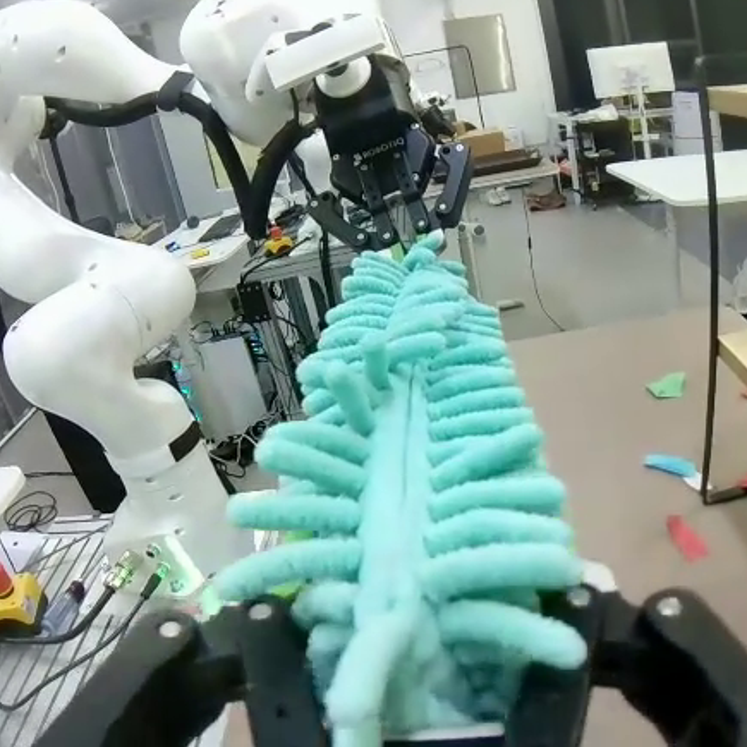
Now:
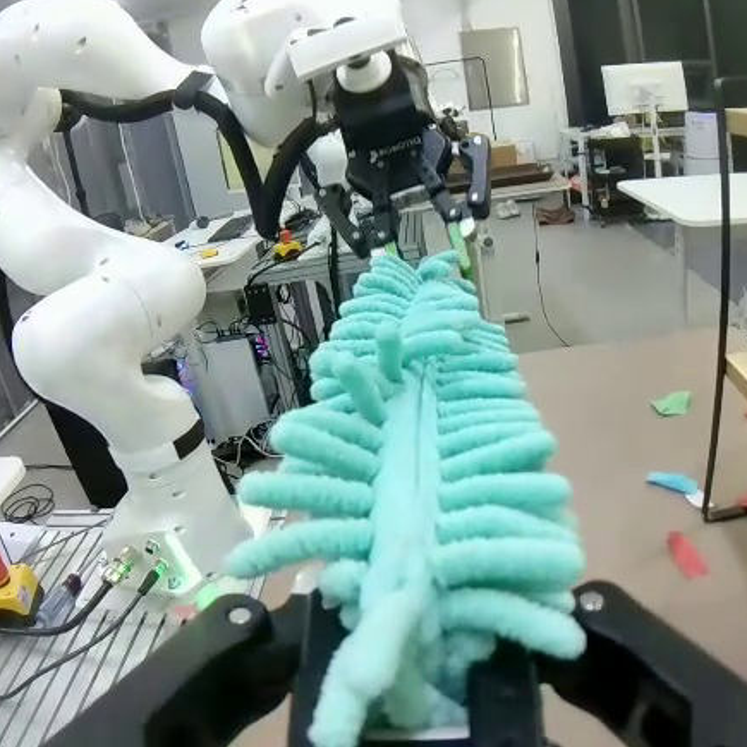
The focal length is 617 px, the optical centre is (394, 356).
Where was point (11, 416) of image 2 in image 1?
[10, 425]
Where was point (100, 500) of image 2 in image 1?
[101, 505]
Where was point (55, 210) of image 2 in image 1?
[42, 217]
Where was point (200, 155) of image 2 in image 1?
[187, 155]
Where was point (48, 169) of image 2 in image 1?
[36, 176]
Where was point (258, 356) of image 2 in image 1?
[254, 354]
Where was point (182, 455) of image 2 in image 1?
[179, 458]
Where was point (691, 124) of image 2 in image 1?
[678, 104]
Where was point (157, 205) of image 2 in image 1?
[147, 206]
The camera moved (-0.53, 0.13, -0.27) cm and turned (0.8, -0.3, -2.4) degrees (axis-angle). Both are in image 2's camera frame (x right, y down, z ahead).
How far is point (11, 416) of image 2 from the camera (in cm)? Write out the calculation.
In image 1: (10, 425)
Lens distortion: too large to triangulate
Depth by eye ≈ 316.6 cm
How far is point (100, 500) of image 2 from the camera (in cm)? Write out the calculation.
In image 1: (101, 505)
Lens distortion: too large to triangulate
Depth by eye ≈ 220.1 cm
